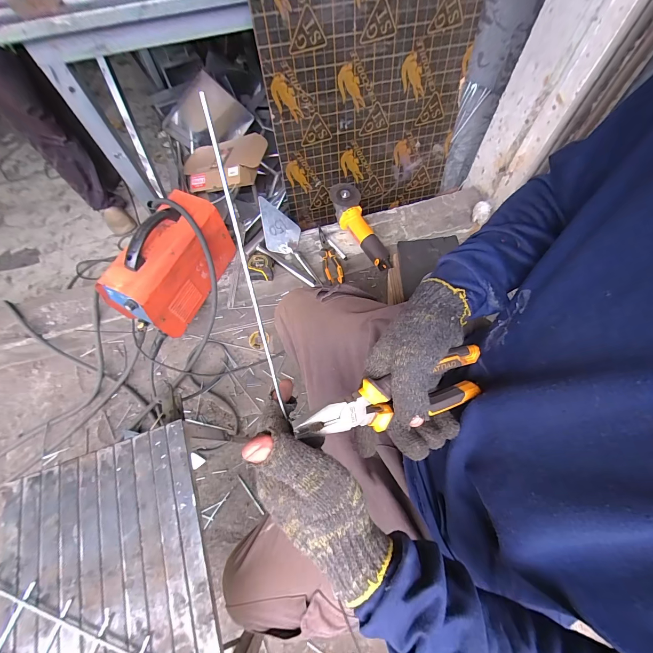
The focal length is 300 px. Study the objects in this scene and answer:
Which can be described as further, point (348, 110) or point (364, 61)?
point (348, 110)

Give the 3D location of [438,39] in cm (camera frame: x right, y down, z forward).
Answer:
(28.1, -71.8, 74.8)

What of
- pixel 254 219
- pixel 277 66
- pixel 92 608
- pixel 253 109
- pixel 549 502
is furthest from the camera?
pixel 253 109

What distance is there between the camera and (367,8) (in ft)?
2.188

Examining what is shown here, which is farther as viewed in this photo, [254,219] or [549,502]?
[254,219]

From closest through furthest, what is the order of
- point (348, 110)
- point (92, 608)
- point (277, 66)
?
point (92, 608)
point (277, 66)
point (348, 110)

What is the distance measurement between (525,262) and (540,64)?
28.92 inches

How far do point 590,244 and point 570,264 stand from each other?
1.8 cm

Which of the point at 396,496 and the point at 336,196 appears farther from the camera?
the point at 336,196

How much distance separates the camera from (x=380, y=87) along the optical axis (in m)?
0.793

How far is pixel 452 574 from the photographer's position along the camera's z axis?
235mm

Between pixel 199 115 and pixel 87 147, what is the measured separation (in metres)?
0.479

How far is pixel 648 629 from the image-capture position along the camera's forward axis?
156 millimetres

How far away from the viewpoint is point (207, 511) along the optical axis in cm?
74.2

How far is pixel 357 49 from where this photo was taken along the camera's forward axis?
0.721 metres

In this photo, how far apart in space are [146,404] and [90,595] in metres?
0.539

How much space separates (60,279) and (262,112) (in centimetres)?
118.8

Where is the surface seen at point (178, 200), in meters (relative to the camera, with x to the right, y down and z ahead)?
(-0.365, -0.311, 0.738)

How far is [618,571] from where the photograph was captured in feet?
0.569

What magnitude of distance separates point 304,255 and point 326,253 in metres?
0.071

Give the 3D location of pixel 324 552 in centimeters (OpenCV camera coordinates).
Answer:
(-0.1, 16.5, 21.8)

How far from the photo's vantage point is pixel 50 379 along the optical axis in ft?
2.905

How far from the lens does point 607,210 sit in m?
0.212
